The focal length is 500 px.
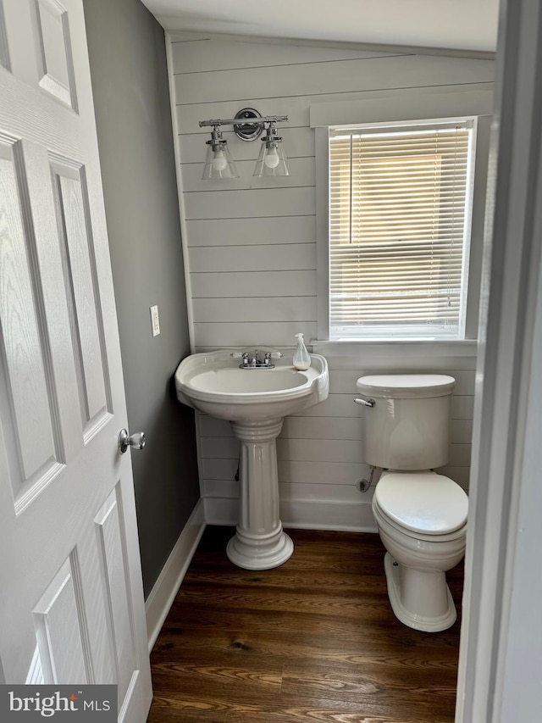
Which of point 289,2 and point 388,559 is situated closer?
point 289,2

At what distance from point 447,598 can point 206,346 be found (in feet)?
4.83

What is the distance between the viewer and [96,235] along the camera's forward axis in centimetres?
117

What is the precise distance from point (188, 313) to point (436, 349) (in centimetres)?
115

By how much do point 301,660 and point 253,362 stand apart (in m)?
1.17

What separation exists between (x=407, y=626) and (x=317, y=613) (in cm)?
34

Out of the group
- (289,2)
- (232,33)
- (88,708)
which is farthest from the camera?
(232,33)

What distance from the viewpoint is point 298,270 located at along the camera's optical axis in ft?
7.34

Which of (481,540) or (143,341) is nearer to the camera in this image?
(481,540)

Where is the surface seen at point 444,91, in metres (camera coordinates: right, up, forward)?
(0.69, 1.08, 1.99)

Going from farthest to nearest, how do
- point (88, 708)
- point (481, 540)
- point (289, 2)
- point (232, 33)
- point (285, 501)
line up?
1. point (285, 501)
2. point (232, 33)
3. point (289, 2)
4. point (88, 708)
5. point (481, 540)

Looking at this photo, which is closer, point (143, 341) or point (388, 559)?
point (143, 341)

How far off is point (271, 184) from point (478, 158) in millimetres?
855

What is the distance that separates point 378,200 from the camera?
7.11 ft

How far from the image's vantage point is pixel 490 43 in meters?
1.82

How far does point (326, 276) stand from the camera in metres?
2.22

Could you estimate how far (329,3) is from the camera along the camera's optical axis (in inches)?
63.1

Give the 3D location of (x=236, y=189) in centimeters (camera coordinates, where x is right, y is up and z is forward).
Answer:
(-15, 75, 218)

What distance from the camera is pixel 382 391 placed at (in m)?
2.10

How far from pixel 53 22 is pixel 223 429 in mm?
1791

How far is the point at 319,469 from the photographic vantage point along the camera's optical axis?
2455 mm

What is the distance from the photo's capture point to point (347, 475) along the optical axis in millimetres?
2441

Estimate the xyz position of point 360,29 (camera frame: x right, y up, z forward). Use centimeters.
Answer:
(32, 121, 181)
